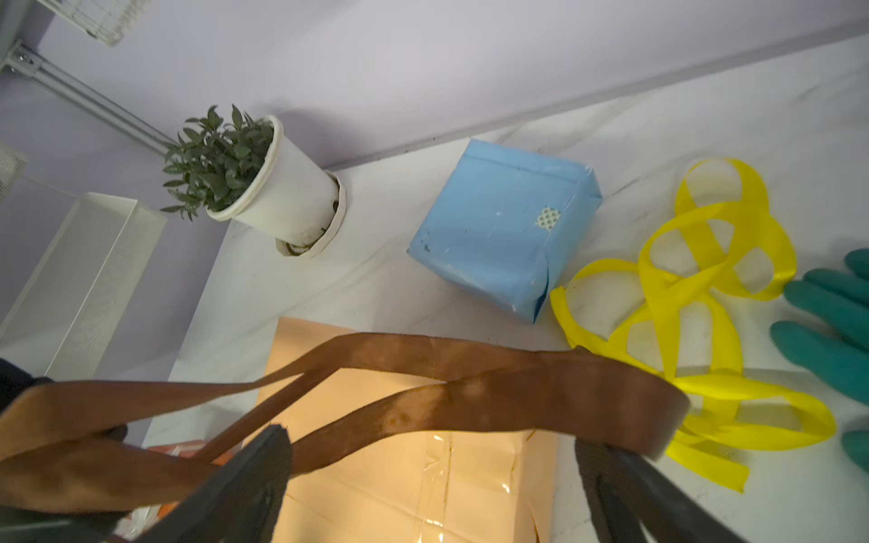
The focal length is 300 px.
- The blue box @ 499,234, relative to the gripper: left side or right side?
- right
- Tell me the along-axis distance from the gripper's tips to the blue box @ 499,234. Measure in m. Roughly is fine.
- around 0.20 metres
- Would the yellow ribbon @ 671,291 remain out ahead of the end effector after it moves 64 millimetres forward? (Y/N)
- Y
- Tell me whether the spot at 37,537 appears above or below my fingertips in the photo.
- below
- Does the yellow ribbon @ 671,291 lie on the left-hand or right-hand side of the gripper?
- right
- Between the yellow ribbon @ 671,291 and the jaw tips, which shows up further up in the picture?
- the yellow ribbon @ 671,291
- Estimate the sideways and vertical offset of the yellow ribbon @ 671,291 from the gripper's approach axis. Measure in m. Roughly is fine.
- 0.20 metres to the right / 0.04 metres down
